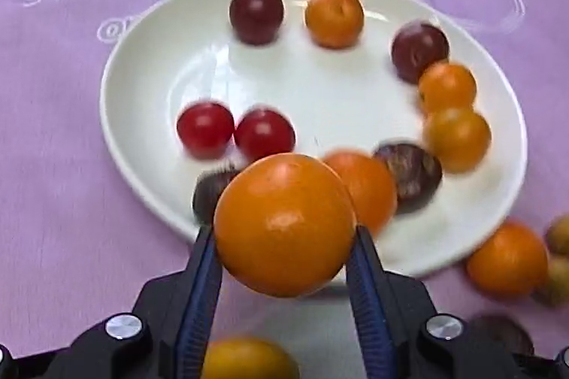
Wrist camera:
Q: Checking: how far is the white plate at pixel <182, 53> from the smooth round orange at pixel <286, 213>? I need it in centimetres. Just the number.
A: 22.4
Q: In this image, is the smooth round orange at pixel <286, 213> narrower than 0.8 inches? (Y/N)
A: N.
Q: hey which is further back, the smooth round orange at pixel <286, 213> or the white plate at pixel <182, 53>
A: white plate
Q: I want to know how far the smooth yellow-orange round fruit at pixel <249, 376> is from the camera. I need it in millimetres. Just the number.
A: 157
